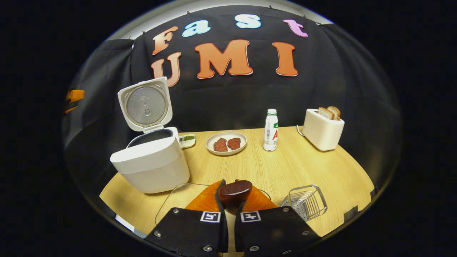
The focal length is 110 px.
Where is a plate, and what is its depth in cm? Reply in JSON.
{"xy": [227, 136], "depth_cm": 60.6}
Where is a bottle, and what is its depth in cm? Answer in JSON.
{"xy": [270, 137], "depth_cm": 41.7}
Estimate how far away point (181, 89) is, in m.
0.679
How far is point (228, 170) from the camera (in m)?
0.363
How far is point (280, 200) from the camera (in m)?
0.217
